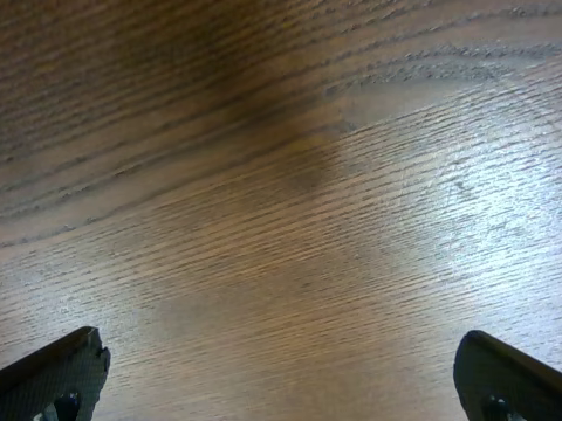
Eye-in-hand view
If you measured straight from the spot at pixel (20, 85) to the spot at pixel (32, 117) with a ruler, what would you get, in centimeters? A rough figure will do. Close to 1 cm.
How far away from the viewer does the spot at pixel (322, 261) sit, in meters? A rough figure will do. Maybe 0.14 m.
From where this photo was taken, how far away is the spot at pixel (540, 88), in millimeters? I'd say 114 mm.
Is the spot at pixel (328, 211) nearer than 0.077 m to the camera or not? no
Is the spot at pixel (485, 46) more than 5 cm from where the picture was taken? yes
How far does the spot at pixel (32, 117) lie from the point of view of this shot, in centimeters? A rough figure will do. Maybe 12 cm.
